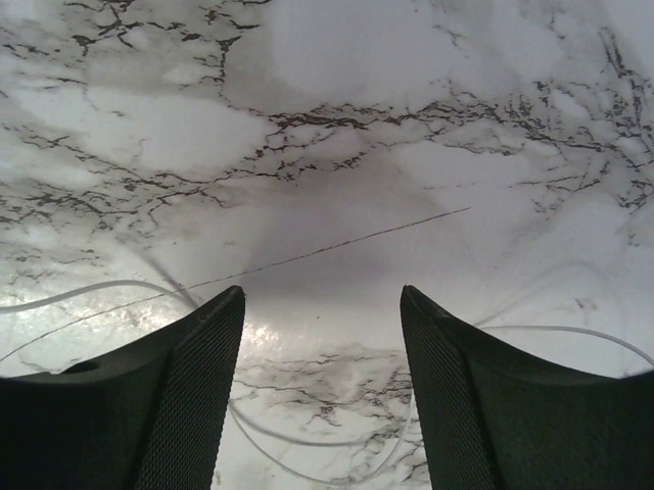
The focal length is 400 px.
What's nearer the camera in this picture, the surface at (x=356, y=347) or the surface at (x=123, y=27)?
The surface at (x=123, y=27) sits closer.
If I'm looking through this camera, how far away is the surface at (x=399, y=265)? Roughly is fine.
Looks like 16 cm.
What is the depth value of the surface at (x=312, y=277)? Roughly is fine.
The camera is 16 cm from the surface at (x=312, y=277).
